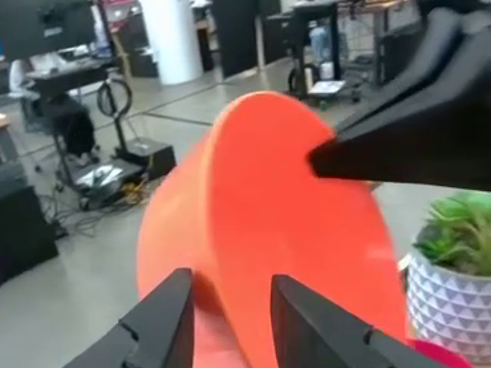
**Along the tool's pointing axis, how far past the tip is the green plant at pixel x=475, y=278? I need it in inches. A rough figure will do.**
12 in

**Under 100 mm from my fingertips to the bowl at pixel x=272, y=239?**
yes

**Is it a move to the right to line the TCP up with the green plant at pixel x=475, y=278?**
yes

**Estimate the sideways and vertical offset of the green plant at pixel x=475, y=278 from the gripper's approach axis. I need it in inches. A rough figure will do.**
11 in to the right, 6 in down

